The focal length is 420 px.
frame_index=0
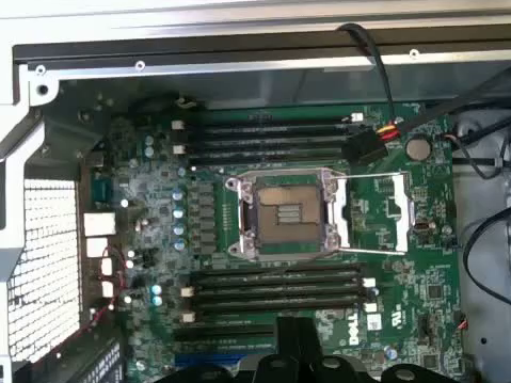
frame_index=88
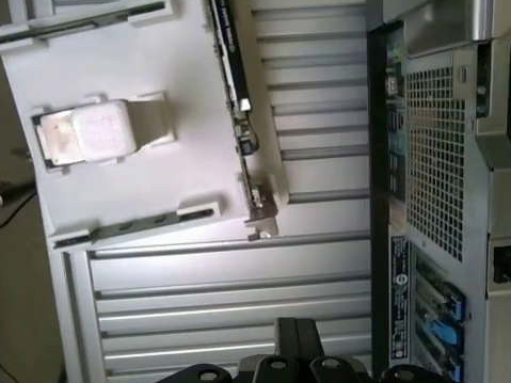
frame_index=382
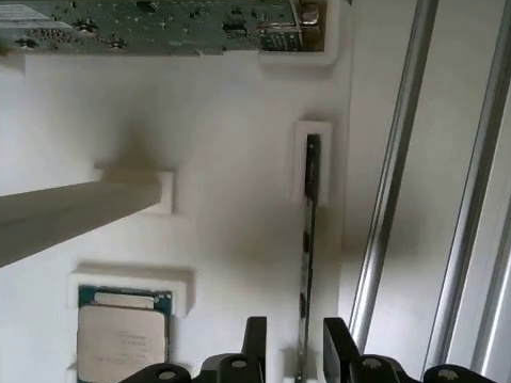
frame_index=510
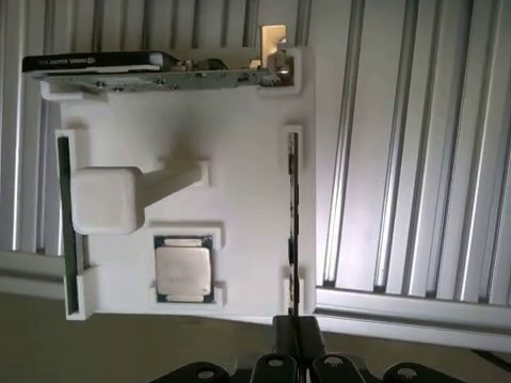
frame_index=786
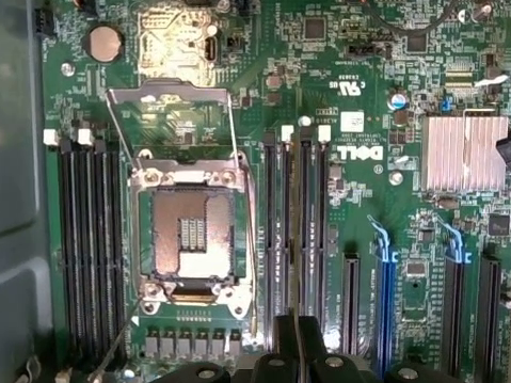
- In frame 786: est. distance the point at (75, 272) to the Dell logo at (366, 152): 19 cm
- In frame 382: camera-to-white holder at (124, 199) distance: 15 cm
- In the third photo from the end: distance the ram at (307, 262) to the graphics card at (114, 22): 12 cm
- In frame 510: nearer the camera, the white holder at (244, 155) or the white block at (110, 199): the white block
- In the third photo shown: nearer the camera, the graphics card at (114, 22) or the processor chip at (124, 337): the graphics card
